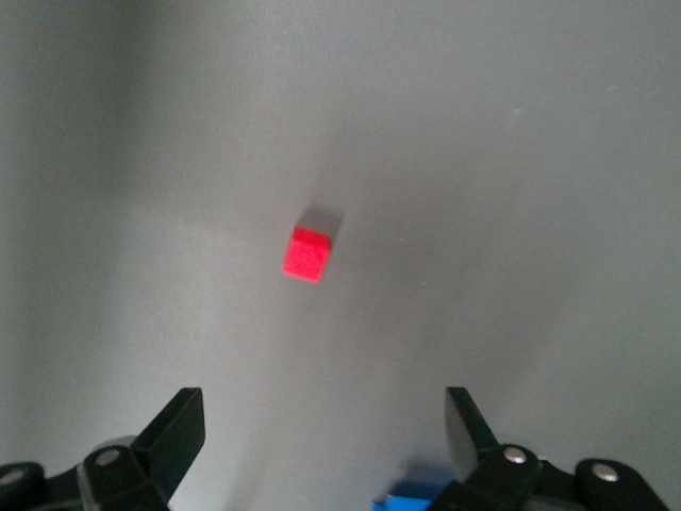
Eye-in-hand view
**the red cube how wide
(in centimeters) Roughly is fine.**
about 4 cm

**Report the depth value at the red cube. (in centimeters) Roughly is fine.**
about 37 cm

